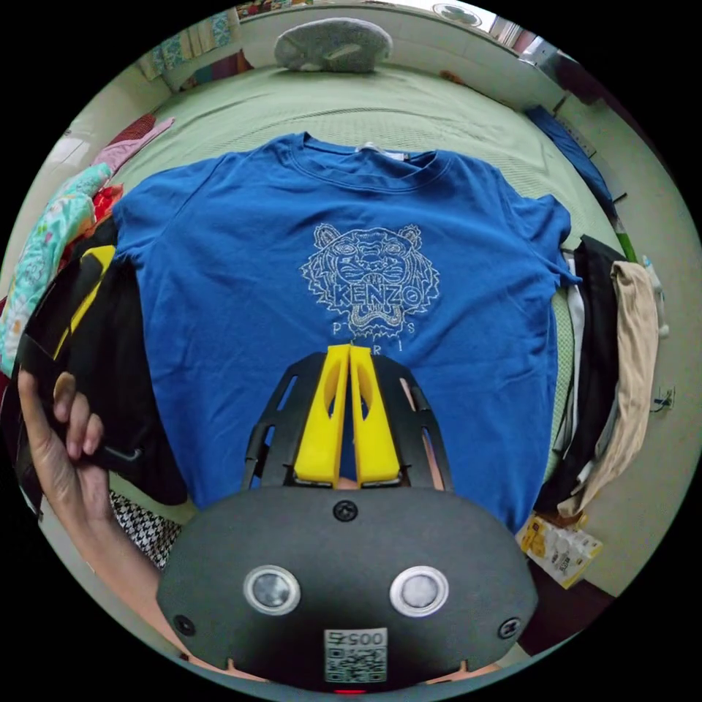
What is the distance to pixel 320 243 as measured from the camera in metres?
0.176

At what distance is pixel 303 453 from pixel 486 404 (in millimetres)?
185

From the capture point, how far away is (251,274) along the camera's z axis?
0.167 meters

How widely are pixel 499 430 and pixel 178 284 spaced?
1.181 ft

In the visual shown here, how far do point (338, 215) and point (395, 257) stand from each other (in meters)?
0.071

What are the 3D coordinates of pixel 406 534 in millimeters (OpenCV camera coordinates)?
(15, 45, 38)

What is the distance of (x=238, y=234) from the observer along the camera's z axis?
6.40 inches

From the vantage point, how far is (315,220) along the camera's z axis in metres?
0.175

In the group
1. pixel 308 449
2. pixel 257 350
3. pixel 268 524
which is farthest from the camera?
pixel 257 350

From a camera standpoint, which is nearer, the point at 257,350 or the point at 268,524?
the point at 268,524

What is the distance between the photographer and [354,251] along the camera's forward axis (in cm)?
17.9

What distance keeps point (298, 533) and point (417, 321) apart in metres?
0.175

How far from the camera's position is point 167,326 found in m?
0.156

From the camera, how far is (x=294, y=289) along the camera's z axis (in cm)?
17.3

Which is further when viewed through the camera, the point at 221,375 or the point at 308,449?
the point at 221,375

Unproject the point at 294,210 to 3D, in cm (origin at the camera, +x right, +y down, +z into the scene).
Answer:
(-5.5, -14.7, 17.3)

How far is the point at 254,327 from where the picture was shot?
0.543 ft

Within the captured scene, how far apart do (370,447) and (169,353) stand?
20.8cm

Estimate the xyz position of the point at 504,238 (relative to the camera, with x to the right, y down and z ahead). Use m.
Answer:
(0.185, -0.138, 0.177)

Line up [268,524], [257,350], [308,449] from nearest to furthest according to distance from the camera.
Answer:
[268,524] → [308,449] → [257,350]

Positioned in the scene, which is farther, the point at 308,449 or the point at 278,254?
the point at 278,254

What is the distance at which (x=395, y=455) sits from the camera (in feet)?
0.211

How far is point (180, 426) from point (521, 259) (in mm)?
422
